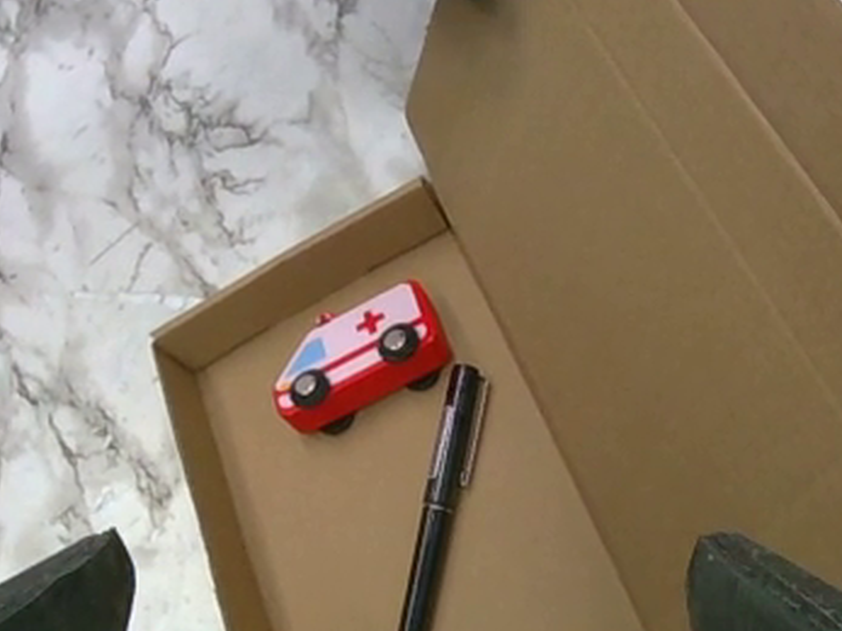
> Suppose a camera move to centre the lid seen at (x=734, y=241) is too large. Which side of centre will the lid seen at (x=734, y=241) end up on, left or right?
left
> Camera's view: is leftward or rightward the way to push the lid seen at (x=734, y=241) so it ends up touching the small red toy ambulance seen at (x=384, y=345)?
leftward
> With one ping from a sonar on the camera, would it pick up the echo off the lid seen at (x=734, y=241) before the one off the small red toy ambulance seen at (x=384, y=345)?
yes
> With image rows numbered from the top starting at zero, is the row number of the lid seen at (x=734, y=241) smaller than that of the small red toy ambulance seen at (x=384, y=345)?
yes
